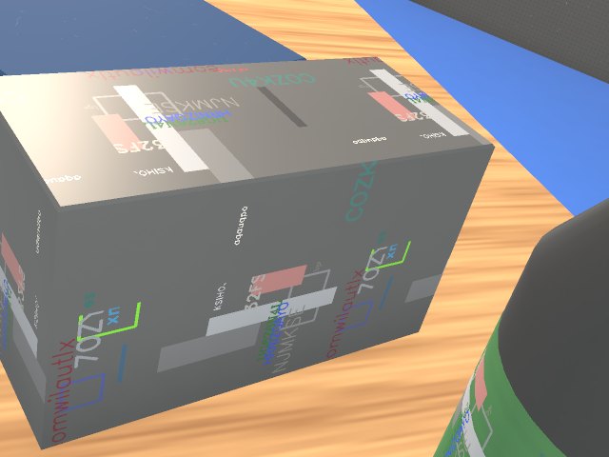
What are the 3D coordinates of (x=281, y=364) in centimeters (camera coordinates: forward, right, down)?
(25.1, -0.7, 4.2)

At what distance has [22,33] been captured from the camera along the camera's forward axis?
29.8cm

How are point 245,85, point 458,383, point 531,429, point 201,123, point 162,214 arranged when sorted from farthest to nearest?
point 458,383
point 245,85
point 201,123
point 162,214
point 531,429

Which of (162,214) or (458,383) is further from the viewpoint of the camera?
(458,383)

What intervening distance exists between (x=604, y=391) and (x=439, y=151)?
0.124m

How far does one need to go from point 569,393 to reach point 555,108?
2518mm

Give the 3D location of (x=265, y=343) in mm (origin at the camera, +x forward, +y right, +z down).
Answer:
(240, -11, 34)

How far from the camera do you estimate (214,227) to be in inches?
7.82

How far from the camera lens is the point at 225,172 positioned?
19.7 centimetres

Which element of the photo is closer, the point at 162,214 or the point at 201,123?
the point at 162,214

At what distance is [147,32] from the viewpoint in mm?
324

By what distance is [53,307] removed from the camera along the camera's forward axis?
7.29 inches

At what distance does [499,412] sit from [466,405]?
0.015 metres

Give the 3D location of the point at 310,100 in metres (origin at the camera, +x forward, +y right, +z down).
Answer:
(0.240, 0.002, -0.038)

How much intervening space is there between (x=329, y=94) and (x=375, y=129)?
0.022m

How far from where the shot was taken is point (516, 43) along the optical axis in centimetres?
290.5

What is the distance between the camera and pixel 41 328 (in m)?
0.194

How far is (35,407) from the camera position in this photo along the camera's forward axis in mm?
210

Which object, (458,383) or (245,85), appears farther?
(458,383)

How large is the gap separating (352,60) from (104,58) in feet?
0.303

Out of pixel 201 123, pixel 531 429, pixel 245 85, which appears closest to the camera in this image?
pixel 531 429

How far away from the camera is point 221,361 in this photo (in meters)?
0.233

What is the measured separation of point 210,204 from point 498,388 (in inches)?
3.32
